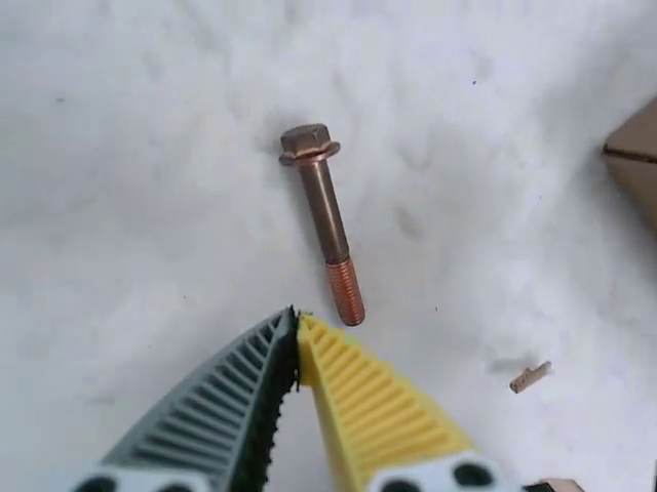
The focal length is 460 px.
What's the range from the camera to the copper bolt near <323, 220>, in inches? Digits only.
6.5
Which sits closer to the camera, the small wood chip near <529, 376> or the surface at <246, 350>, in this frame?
surface at <246, 350>
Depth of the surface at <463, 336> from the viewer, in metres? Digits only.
0.191
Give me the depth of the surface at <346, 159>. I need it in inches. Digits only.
6.7
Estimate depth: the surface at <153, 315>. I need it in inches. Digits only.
7.2
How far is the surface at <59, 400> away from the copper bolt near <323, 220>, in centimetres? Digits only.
13.3
